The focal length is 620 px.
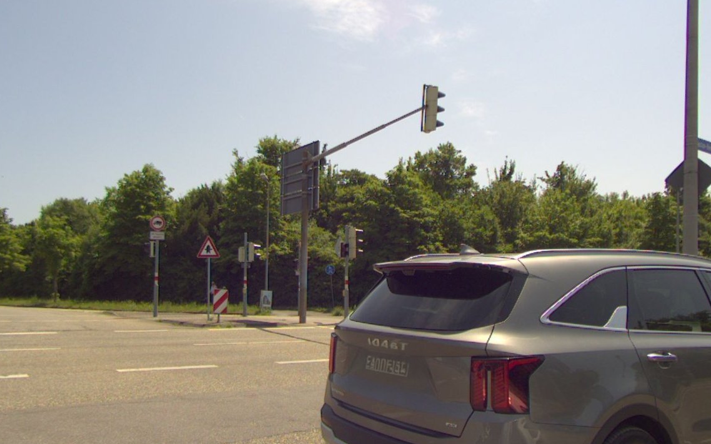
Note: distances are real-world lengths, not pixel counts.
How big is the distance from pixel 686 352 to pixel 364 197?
35295mm

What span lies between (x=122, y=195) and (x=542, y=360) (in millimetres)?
46052

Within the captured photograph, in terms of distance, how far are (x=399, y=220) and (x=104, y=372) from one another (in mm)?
29984

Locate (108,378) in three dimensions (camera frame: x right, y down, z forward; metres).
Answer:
(-3.53, 2.14, 8.41)

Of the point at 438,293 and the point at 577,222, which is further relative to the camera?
the point at 577,222

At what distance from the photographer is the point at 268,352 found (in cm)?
343

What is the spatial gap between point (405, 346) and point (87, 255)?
49.9 meters

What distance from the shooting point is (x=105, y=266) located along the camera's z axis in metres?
44.5

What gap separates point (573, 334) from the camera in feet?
10.7

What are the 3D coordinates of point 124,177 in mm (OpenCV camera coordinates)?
(-17491, -3282, 45820)

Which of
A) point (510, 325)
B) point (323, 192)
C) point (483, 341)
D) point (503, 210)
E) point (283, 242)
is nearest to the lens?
point (483, 341)

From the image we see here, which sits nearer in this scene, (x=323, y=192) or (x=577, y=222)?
(x=577, y=222)

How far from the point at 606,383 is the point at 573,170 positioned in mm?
56183

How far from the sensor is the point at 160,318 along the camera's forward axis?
65.2 feet

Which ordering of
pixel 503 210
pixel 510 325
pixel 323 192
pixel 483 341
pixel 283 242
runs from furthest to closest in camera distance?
pixel 323 192 → pixel 503 210 → pixel 283 242 → pixel 510 325 → pixel 483 341

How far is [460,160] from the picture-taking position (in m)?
51.4

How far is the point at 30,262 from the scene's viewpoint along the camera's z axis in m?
60.5

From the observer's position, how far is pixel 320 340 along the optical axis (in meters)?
2.84

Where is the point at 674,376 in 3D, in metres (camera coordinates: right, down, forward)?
(1.84, 0.87, 3.64)

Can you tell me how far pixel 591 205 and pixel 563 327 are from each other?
45.8 meters

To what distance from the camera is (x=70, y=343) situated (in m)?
12.3

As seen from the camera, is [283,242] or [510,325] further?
[283,242]

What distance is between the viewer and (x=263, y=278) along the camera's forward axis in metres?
34.1
